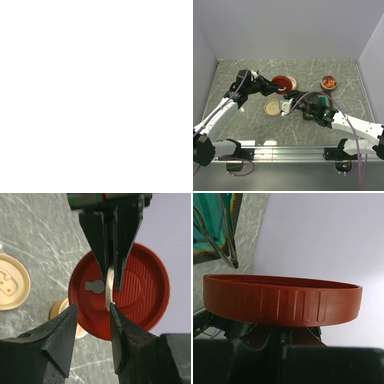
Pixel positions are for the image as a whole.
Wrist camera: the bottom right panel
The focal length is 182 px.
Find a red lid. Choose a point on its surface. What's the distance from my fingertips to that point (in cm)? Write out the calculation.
Where the fingertips would meet: at (285, 307), depth ≈ 14.9 cm
Red lid: at (282, 301), depth ≈ 8.7 cm
Forward = object depth - fingertip depth = 8.7 - 14.9 = -6.2 cm
Right of the fingertips ≈ 0.1 cm
Down from the fingertips ≈ -1.0 cm
Distance = sqrt(forward^2 + right^2 + down^2) = sqrt((-6.2)^2 + 0.1^2 + (-1.0)^2) = 6.3 cm
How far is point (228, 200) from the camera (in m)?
0.432
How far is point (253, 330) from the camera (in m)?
0.090
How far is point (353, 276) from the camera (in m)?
0.749
